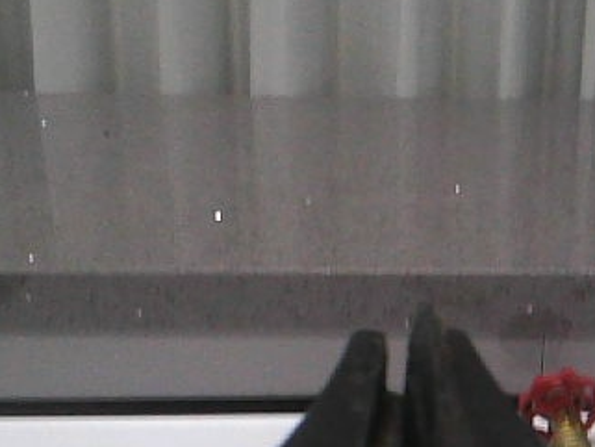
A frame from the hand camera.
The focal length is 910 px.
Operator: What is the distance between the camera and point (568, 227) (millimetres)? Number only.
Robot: 636
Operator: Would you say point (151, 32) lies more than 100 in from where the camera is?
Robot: no
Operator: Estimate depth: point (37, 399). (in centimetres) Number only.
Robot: 62.0
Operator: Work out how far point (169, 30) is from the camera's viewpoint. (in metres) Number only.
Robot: 1.170
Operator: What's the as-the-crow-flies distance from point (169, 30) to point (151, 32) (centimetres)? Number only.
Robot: 3.2
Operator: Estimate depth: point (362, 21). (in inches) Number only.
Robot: 46.2
